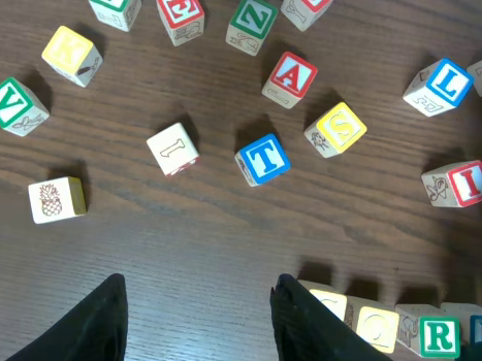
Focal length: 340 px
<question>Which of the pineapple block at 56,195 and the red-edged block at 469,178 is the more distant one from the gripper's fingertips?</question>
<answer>red-edged block</answer>
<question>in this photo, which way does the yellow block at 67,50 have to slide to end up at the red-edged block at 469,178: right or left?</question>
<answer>right</answer>
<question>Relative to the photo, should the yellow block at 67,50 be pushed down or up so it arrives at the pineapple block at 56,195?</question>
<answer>down</answer>
